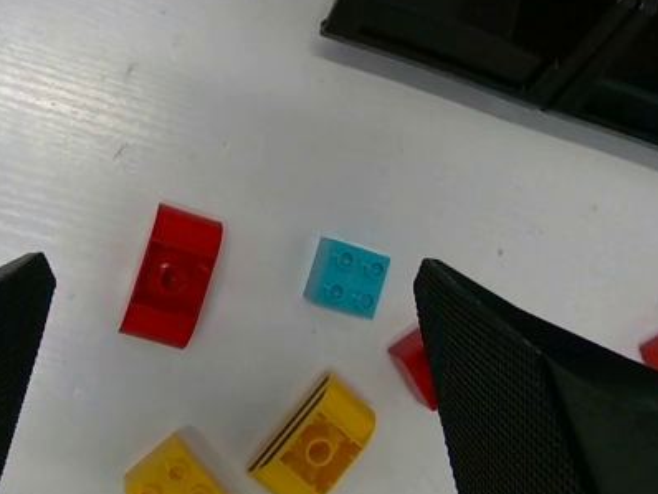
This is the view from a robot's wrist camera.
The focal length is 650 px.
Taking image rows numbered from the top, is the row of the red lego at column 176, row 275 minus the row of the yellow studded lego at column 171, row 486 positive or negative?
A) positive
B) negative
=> B) negative
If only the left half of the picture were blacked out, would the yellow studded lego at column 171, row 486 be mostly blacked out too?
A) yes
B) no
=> A) yes
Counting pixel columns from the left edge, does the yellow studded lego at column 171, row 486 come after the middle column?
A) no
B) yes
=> A) no
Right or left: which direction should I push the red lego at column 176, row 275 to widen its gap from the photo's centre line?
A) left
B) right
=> A) left
